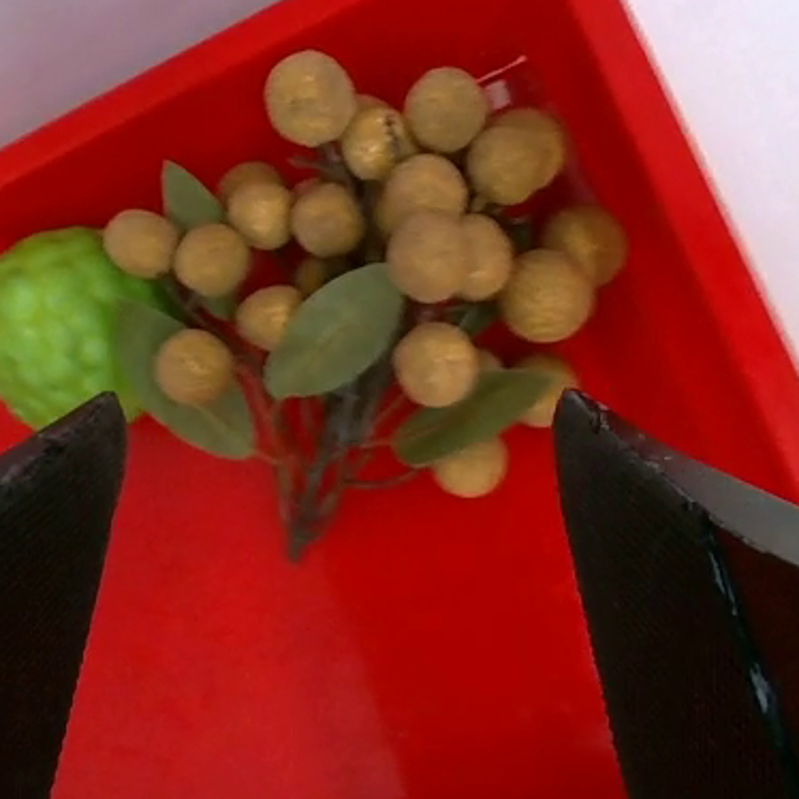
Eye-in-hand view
gripper axis vs the tan fruits @ (430, 251): inside 21 mm? Return JSON.
Answer: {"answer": false}
What is the projected distance from the fingertips to the lime-green fruit @ (45, 330) along the approach direction? [millimeters] Return JSON.
Answer: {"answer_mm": 82}
How far forward, along the gripper's axis, is the tan fruits @ (430, 251) from the tips of the jaws? [millimeters] Return JSON.
Answer: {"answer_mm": 67}
Tell me the sideways distance I'd have to cover to line up with the red tray @ (362, 693). [millimeters] Return JSON. Use signs: + is right.
Answer: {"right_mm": 9}
